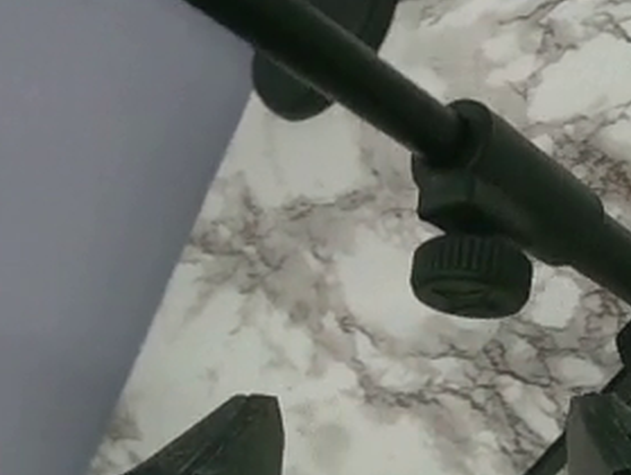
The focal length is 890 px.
- Is it the case that the boom at pixel 523,195 lies farther from the camera than pixel 125,116? Answer yes or no.
- no
- I need to know which of pixel 272,340 and pixel 595,202 is farther from the camera.
- pixel 272,340
- What depth does the camera see pixel 623,7 at?
- 0.362 m
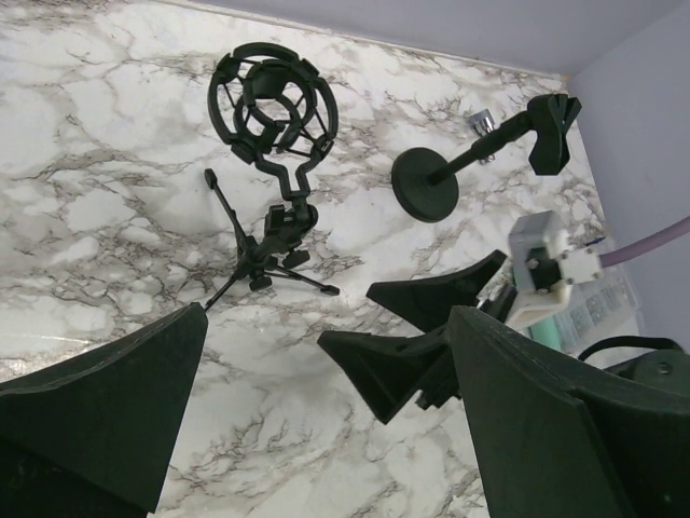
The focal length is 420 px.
- Is it the case that the mount at pixel 426,186 lies farther from the camera than pixel 239,205? Answer yes or no.
- yes
- I need to know which of pixel 417,165 and pixel 550,440 is farther from the camera.
- pixel 417,165
- What depth does the camera see pixel 178,301 at?
- 0.418 m
